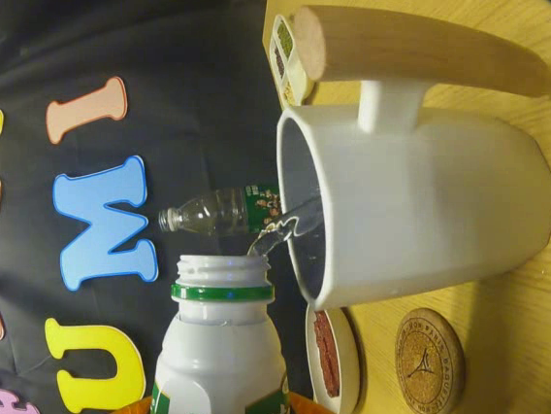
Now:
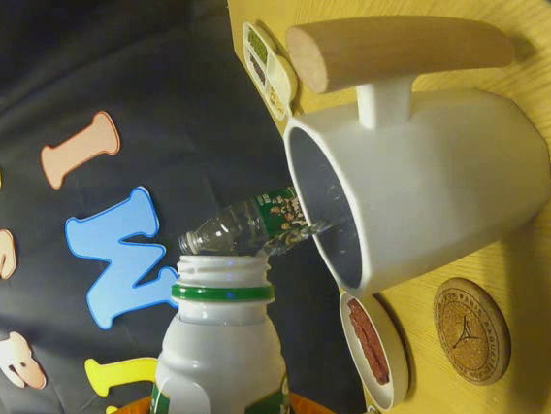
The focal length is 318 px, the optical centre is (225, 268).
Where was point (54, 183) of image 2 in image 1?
[54, 138]
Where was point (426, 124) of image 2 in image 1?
[430, 141]
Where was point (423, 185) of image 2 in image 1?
[411, 204]
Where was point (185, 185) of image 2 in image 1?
[182, 162]
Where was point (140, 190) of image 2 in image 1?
[135, 160]
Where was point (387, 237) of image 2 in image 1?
[360, 251]
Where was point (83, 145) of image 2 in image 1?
[90, 106]
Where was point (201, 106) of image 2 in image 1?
[217, 87]
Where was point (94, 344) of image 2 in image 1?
[58, 304]
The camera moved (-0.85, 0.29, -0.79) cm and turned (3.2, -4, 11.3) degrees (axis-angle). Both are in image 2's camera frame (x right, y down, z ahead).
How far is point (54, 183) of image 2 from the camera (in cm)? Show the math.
Same point in image 1: (54, 138)
Lens distortion: too large to triangulate
Depth ≈ 87.2 cm
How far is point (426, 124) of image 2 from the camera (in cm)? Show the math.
Same point in image 1: (430, 141)
Lens distortion: too large to triangulate
Depth ≈ 7.0 cm
